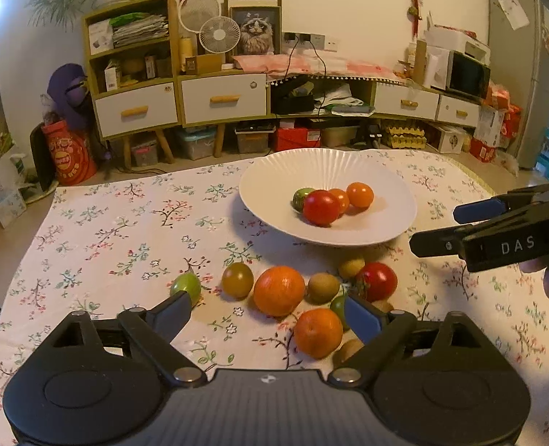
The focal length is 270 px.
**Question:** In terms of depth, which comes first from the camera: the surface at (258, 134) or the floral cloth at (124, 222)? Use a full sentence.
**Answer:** In the comparison between the surface at (258, 134) and the floral cloth at (124, 222), the closer to the camera is the floral cloth at (124, 222).

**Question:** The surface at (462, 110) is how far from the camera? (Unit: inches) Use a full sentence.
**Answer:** Seen from the camera, the surface at (462, 110) lies at a depth of 51.3 in.

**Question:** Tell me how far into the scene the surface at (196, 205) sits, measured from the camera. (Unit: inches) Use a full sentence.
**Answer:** Measured from the camera, the surface at (196, 205) is 13.4 in away.

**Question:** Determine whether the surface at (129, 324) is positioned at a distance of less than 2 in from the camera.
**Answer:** No.

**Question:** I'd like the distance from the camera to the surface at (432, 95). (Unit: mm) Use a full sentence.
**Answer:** From where the picture was taken, the surface at (432, 95) is about 1218 mm away.

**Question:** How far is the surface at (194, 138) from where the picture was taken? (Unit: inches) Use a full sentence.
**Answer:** The estimated depth of the surface at (194, 138) from the camera is 45.3 in.

